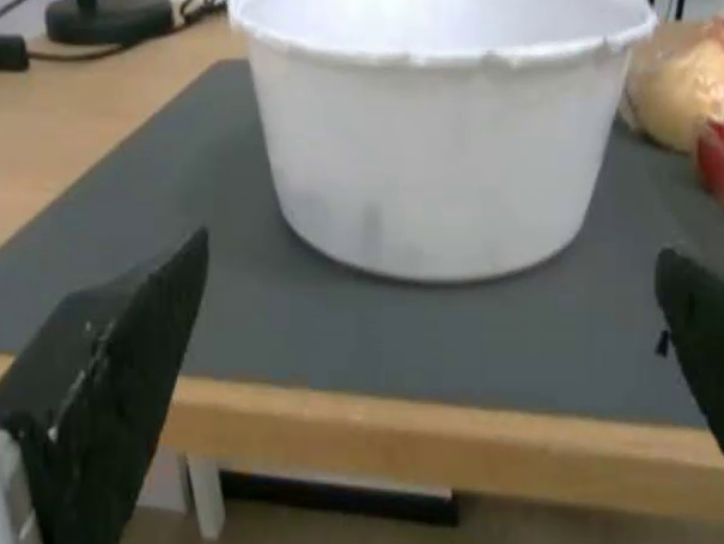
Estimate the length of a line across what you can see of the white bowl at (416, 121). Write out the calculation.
Real size ≈ 18.2 cm
Edges: (260, 121), (613, 121)
Size in the image = 613 − 260 = 353 px
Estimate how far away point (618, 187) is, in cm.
38.1
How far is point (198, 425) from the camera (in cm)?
24.7
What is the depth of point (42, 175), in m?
0.404
